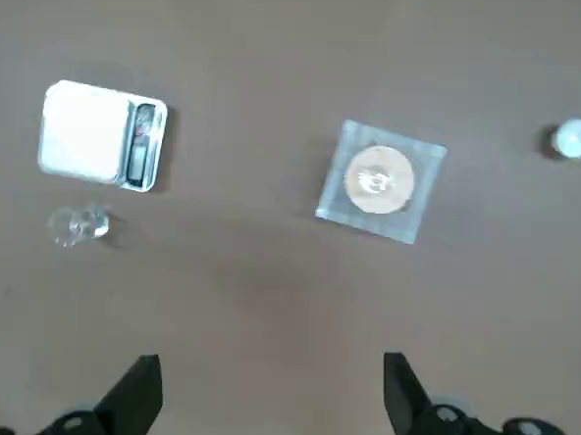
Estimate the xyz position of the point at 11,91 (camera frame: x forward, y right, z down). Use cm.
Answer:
(67.3, -49.0, -22.1)

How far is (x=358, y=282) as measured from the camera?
1.991ft

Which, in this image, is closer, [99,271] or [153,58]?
[153,58]

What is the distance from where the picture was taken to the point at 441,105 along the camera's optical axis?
0.569 m

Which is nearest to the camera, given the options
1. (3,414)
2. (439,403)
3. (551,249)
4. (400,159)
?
(400,159)

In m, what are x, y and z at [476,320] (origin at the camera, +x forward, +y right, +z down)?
(0.583, 0.290, 0.162)

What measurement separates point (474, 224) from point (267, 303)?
350 millimetres

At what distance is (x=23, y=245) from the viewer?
2.275ft

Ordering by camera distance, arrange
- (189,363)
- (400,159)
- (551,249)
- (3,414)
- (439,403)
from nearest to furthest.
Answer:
(400,159), (551,249), (439,403), (189,363), (3,414)

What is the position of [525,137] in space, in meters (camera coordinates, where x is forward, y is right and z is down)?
(0.554, 0.347, -0.118)

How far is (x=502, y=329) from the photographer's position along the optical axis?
578 millimetres

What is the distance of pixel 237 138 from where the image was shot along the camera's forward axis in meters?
0.620

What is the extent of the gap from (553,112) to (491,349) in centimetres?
36.9

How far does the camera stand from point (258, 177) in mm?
619

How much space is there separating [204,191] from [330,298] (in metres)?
0.272

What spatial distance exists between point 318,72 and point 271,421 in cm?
58.5

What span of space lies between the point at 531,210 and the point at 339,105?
33.1cm

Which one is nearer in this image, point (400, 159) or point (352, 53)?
point (400, 159)

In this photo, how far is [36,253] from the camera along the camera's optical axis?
690mm

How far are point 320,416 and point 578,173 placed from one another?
1.816 ft

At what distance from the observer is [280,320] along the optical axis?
0.631 meters

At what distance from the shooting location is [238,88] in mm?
614
